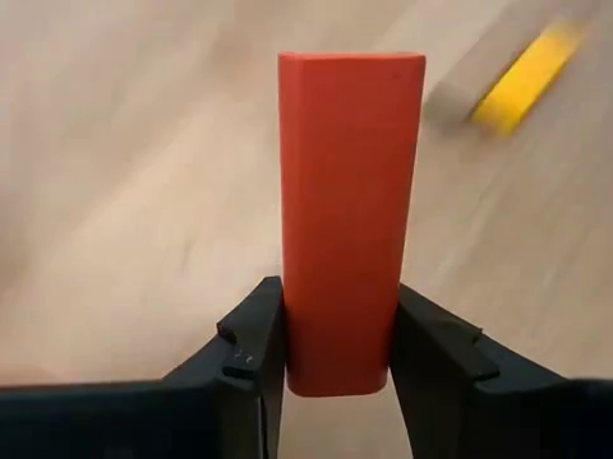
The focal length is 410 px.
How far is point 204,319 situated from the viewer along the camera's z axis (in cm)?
20.4

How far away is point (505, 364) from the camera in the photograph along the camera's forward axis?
66mm

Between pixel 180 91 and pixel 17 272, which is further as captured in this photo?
pixel 180 91

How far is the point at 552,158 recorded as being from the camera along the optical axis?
248 millimetres

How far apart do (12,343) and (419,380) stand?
19.9 centimetres

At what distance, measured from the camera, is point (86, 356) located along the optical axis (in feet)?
0.638

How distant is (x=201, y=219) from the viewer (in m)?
0.217

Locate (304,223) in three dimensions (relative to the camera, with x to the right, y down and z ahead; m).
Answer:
(0.000, -0.001, 0.080)

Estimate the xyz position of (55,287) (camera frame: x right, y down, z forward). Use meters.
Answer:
(-0.125, 0.029, 0.201)

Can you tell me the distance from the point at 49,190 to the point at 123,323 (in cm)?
8.2

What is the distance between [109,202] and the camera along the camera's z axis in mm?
215

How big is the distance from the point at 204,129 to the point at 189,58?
0.048m

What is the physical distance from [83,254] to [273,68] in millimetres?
149

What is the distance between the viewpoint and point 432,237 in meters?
0.227

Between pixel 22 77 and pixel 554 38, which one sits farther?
pixel 554 38

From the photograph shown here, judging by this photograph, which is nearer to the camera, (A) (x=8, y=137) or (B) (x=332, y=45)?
(A) (x=8, y=137)

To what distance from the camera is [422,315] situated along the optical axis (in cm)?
8.5

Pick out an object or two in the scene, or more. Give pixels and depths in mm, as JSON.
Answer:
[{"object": "red block", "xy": [346, 191], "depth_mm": 78}]
